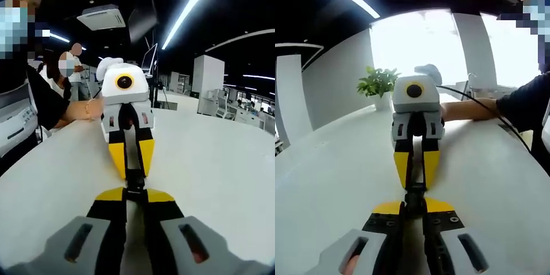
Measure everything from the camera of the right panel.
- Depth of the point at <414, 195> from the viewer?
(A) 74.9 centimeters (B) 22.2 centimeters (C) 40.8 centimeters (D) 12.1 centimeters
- (D) 12.1 centimeters
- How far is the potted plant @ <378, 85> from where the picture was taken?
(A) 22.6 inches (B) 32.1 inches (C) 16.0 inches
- (B) 32.1 inches
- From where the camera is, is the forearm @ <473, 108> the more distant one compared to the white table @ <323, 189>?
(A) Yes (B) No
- (A) Yes
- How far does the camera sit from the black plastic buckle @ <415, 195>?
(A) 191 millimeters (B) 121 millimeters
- (B) 121 millimeters
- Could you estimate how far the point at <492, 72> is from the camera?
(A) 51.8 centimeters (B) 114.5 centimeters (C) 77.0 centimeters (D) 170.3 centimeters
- (D) 170.3 centimeters
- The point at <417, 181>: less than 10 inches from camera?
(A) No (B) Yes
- (B) Yes
